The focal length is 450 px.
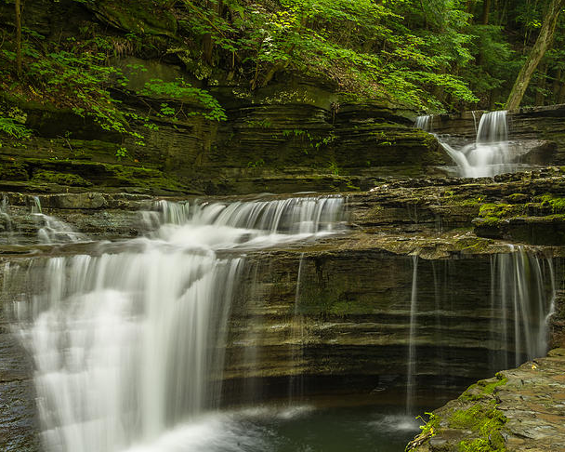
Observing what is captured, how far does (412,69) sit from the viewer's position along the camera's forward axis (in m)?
18.3

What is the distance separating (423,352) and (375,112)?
8.10 metres

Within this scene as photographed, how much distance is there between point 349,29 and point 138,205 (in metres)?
9.60

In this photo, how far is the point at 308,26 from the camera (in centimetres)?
1403

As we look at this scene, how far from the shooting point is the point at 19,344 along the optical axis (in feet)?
18.3

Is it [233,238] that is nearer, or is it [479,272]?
[479,272]

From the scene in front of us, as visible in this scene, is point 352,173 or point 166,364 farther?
point 352,173

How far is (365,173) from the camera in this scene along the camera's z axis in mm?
12463

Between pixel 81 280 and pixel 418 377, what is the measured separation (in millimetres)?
4999

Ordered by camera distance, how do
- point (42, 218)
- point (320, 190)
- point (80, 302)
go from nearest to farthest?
1. point (80, 302)
2. point (42, 218)
3. point (320, 190)

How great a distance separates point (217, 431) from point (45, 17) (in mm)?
10854

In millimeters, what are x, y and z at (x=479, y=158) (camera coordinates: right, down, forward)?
(5682, -1934, 12713)

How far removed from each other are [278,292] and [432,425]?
336 centimetres

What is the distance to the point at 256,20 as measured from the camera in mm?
12537

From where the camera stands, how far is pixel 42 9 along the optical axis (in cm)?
1174

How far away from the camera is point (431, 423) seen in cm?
367

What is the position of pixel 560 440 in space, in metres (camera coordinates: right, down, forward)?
(1.83, 1.41, 2.81)

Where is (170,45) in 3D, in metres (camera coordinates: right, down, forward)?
(-3.04, -4.97, 12.92)

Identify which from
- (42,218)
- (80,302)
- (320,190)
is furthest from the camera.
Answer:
(320,190)

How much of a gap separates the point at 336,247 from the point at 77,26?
954 centimetres

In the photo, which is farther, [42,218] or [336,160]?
[336,160]

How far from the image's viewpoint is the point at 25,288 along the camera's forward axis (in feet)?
19.5

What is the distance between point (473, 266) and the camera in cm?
626
